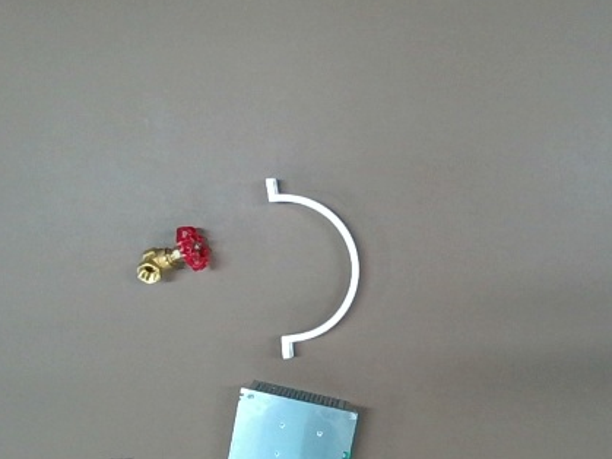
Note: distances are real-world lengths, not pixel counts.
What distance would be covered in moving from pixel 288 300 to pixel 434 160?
22.4 cm

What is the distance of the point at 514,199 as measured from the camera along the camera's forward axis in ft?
2.000

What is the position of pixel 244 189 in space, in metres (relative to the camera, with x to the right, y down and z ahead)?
(-0.068, -0.044, 0.645)

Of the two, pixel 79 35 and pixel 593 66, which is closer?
pixel 593 66

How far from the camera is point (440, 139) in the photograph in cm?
62.0

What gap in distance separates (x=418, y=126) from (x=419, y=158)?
1.37 inches

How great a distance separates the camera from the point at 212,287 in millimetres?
650

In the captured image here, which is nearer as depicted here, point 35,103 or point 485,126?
point 485,126

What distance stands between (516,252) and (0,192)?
0.592 metres

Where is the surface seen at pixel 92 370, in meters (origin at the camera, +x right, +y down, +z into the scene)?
(-0.250, 0.166, 0.666)

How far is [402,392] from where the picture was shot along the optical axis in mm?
623

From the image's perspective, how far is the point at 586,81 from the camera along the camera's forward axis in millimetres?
601

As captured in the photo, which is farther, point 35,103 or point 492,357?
point 35,103

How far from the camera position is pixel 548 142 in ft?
1.987

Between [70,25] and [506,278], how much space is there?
562 mm

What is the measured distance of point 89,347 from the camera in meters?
0.667

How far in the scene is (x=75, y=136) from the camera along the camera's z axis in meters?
0.668

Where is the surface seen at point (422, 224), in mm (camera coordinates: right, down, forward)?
(129, -5, 622)

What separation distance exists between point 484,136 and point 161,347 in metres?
0.434

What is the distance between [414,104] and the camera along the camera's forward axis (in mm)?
623

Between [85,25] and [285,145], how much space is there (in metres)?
0.263
